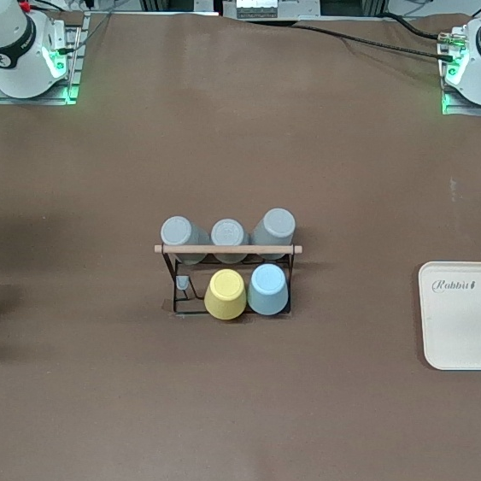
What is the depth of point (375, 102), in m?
1.27
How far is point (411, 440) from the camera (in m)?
1.03
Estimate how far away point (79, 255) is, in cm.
114.6
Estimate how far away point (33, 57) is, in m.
1.20
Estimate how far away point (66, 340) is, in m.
1.09
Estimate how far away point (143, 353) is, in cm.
107.9
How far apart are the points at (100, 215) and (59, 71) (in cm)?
37.6
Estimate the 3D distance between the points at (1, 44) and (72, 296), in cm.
53.2
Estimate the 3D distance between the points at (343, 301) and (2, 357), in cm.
67.5
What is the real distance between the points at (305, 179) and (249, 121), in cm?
18.4
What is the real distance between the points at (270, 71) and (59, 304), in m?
0.71
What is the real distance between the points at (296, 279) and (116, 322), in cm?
37.0
